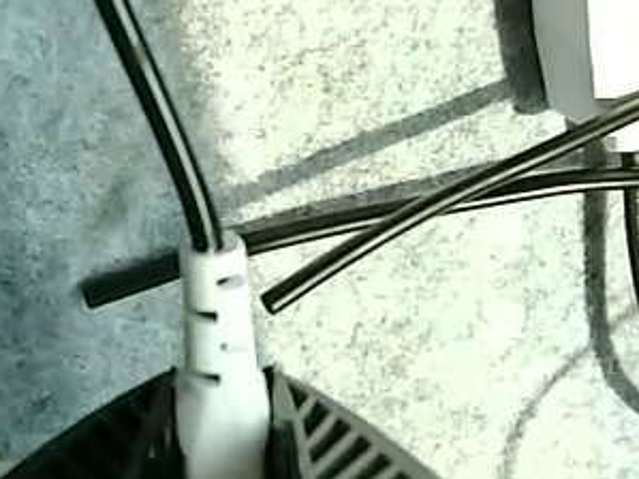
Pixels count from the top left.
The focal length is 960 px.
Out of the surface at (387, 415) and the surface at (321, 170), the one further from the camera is the surface at (387, 415).
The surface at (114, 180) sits 16.6 centimetres from the camera.
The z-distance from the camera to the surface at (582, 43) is 18.3 centimetres.
